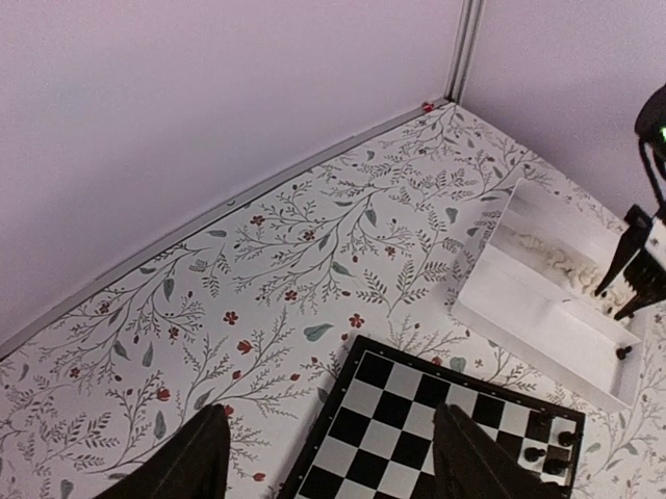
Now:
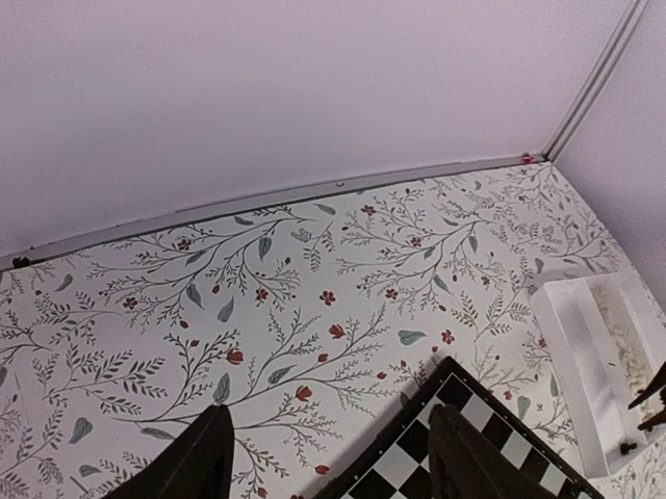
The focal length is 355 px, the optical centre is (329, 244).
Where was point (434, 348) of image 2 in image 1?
[344, 336]
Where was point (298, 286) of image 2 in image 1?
[202, 315]
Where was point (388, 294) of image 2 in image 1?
[287, 297]
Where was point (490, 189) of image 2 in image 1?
[385, 154]
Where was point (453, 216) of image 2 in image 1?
[345, 196]
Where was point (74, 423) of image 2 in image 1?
[59, 486]
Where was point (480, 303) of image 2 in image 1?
[387, 275]
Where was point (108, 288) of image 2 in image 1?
[56, 365]
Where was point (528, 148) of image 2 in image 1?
[426, 96]
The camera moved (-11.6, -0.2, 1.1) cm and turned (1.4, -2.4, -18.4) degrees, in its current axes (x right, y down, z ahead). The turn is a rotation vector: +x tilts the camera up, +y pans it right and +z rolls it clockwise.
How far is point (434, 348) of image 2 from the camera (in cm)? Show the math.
Same point in image 1: (344, 336)
Lens distortion: too large to triangulate
Estimated depth ≈ 36.2 cm
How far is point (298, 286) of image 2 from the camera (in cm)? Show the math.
Same point in image 1: (202, 315)
Lens distortion: too large to triangulate
Estimated depth ≈ 38.1 cm
